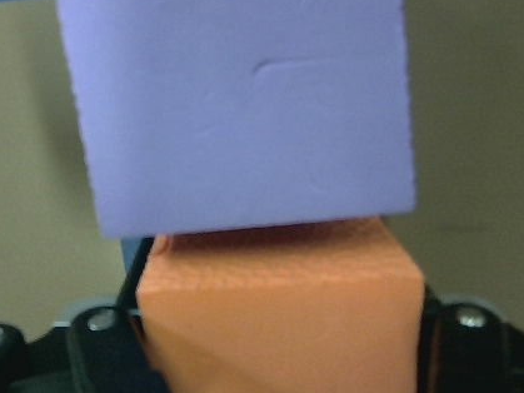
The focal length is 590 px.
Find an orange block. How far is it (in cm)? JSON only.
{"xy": [274, 323], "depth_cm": 11.4}
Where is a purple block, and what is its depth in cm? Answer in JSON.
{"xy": [233, 28], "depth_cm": 10.4}
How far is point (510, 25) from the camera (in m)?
0.163
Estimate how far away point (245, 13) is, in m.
0.104
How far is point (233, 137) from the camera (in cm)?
10.8
